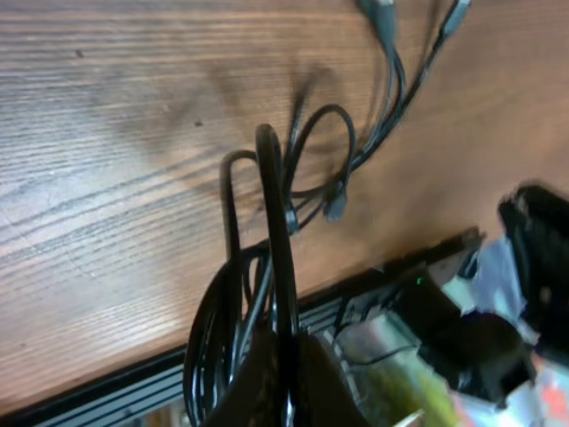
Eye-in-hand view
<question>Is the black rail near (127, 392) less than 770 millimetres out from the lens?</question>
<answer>Yes</answer>
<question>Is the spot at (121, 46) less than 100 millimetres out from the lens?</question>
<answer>No</answer>
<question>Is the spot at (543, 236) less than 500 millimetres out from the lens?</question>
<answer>Yes</answer>
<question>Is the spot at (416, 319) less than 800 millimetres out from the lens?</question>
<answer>Yes</answer>
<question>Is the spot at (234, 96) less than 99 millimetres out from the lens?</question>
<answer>No</answer>
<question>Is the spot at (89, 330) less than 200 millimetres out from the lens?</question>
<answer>No</answer>
